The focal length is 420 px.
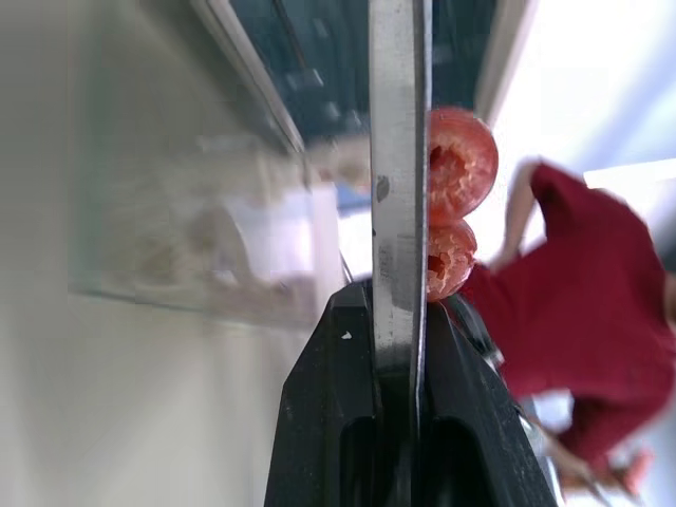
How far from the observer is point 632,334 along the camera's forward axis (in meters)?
0.87

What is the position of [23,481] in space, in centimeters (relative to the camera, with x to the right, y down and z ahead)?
(-8.1, 5.8, 10.5)

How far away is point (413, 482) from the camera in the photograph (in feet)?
0.21

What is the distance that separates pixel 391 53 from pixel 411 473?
61 mm

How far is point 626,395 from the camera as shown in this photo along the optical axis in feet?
2.86

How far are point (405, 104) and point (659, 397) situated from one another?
42.91 inches

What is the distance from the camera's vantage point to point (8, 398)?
104mm

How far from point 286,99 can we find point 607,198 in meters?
0.95

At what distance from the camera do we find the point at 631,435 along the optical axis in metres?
0.89

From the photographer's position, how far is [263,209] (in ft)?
1.08

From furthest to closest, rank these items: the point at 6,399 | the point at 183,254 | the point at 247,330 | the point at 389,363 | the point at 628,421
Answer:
the point at 628,421
the point at 247,330
the point at 183,254
the point at 6,399
the point at 389,363

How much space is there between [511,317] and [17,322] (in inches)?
36.43

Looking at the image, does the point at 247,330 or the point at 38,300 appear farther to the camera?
the point at 247,330

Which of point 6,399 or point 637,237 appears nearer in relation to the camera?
point 6,399

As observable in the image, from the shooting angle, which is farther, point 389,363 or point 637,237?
point 637,237

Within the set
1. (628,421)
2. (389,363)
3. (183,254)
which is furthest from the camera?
(628,421)

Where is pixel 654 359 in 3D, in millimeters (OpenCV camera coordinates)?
(664, 219, 862)

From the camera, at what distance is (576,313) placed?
887 mm

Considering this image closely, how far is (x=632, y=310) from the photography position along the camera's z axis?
0.88 metres

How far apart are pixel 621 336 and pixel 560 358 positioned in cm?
13.6

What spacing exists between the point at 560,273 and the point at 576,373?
0.713 feet

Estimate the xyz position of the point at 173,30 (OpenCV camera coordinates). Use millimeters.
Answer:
(-82, -112, 204)

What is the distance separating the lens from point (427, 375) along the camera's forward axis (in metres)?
0.07
